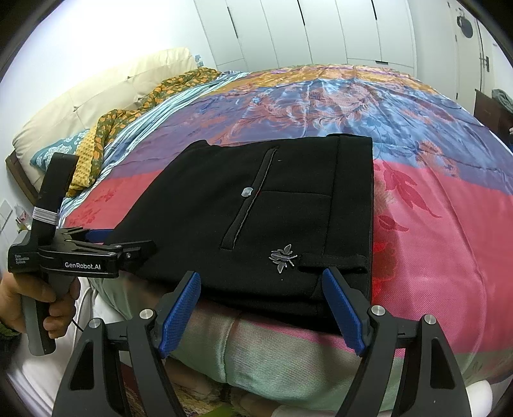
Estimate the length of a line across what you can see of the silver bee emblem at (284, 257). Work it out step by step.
Real span ≈ 1.4 cm
Edges: (274, 263), (292, 253)
Span in pixels = √((292 − 274)² + (263 − 253)²) = 21 px
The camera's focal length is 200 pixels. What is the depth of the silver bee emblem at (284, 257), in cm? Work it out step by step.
Distance from the camera = focal length × real span ÷ span in pixels = 200 × 1.4 ÷ 21 = 13.3 cm
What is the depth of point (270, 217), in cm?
15.7
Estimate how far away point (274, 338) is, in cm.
11.7
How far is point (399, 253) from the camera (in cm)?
13.6
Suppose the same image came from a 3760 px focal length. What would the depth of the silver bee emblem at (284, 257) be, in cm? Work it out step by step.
Distance from the camera = focal length × real span ÷ span in pixels = 3760 × 1.4 ÷ 21 = 250.7 cm
